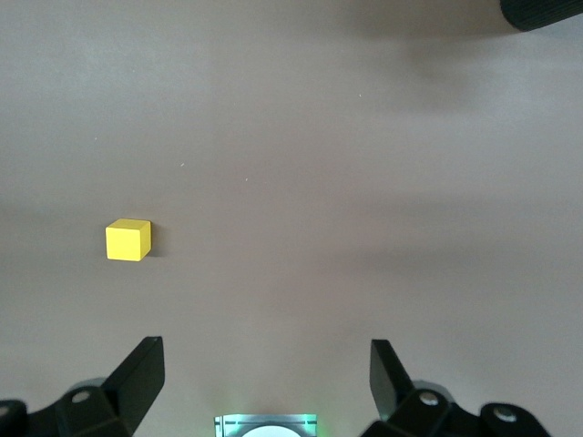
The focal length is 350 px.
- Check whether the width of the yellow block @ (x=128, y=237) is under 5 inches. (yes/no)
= yes
